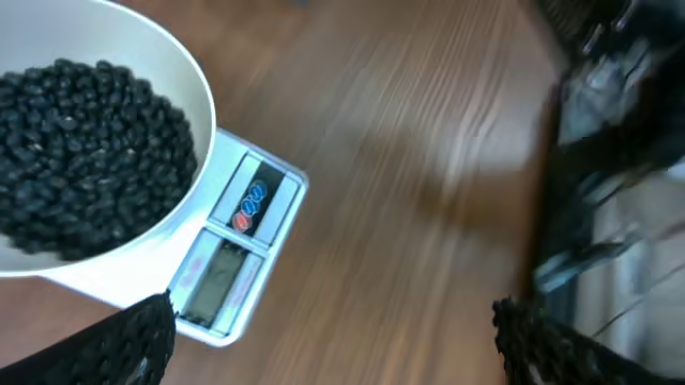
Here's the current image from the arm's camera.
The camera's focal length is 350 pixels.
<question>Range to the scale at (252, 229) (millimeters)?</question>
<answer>282 mm.</answer>
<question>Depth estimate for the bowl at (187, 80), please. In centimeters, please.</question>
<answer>22.9 cm.</answer>
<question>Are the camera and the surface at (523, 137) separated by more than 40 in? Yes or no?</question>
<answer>No.</answer>
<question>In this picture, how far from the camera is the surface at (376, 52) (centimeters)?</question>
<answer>40.7 cm.</answer>
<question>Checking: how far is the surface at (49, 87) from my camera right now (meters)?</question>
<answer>0.229 m.</answer>
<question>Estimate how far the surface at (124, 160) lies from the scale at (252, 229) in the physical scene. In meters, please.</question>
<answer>0.102 m.</answer>
